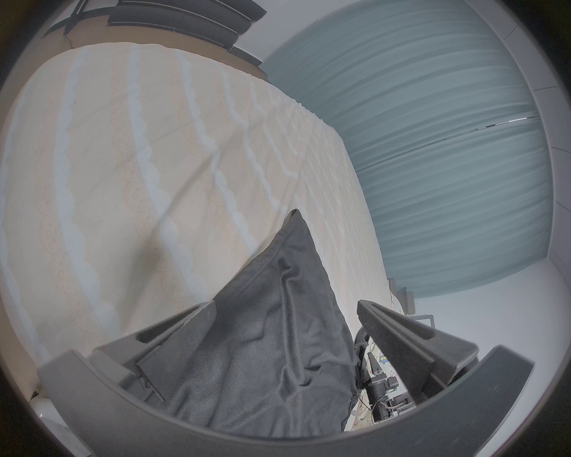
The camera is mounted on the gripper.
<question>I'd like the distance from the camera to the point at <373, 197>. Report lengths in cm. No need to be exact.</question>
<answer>It's 135 cm away.</answer>
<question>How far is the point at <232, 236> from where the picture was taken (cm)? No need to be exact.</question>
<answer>Estimated at 16 cm.</answer>
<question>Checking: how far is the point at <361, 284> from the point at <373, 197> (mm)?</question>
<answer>roughly 1141 mm</answer>
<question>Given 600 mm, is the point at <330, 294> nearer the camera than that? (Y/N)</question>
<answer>Y</answer>
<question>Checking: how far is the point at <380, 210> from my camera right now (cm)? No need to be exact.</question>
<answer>I'd say 136 cm.</answer>
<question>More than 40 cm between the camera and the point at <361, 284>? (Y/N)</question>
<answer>Y</answer>
